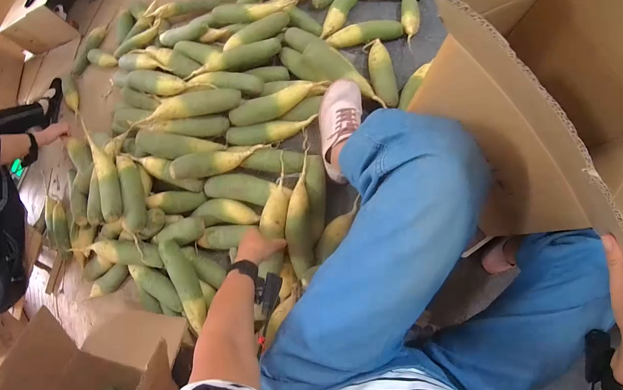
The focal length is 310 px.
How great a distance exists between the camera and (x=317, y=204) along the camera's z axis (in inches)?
26.03

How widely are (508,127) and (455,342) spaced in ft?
1.008

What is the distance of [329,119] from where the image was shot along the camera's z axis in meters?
0.672

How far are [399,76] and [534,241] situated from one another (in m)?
0.543

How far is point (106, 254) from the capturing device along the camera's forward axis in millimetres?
630

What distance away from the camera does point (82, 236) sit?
2.325ft

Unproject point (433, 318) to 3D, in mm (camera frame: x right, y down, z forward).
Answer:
(295, 291, 668)

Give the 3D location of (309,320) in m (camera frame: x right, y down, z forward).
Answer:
(-0.003, 0.139, 0.327)

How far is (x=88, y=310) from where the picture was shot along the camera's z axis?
2.468ft

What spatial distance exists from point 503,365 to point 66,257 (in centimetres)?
116.3

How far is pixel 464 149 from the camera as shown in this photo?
261 millimetres

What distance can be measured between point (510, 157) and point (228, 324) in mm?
436

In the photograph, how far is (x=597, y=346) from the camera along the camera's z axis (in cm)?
20.8

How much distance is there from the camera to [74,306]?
75.3cm

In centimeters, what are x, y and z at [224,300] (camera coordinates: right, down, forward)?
(-11.6, 13.6, 38.3)

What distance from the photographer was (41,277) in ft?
2.551

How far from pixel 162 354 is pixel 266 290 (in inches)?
8.96
